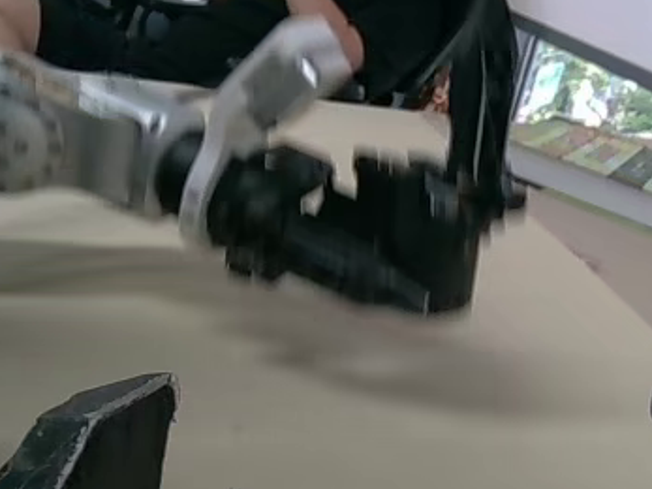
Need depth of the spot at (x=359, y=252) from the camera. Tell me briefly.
Depth: 33.7 centimeters.
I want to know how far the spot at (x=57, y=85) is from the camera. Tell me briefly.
The camera is 36.4 centimeters from the spot at (x=57, y=85).
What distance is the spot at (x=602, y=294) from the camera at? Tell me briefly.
Maybe 48.4 centimeters.
